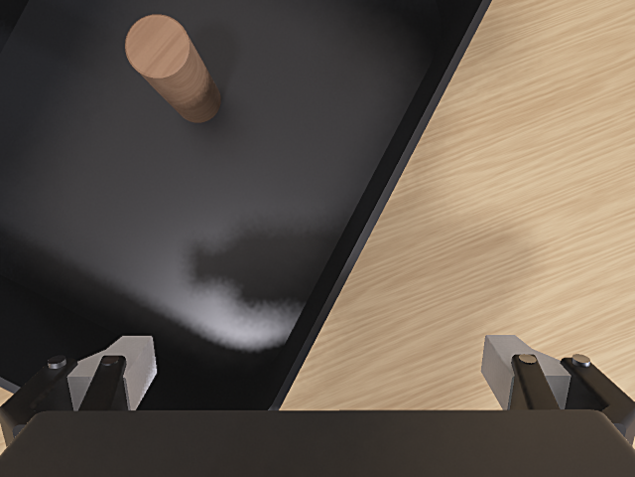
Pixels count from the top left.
**Question:** From the camera, how far is the cylinder at <173, 67>? Answer in a sentence.
**Answer:** Measured from the camera, the cylinder at <173, 67> is 17.7 centimeters away.

**Question:** Where along the depth axis is the bin at <210, 192>, counting from the camera? Answer in a sentence.
**Answer:** The bin at <210, 192> lies at roughly 24.7 centimeters from the camera.

**Question:** What depth does the camera see point <386, 15> at? Answer in a sentence.
**Answer:** The distance between the lens and point <386, 15> is 25.0 centimeters.

**Question:** need distance the bin at <210, 192> to the cylinder at <173, 67>
Answer in a sentence.
**Answer:** The Euclidean distance from the bin at <210, 192> to the cylinder at <173, 67> measures 8.0 centimeters.

**Question:** Find the real distance, not the image one, between point <123, 222> and point <527, 134>. Answer in a sentence.
**Answer:** As the crow flies, point <123, 222> to point <527, 134> is 22.0 centimeters.

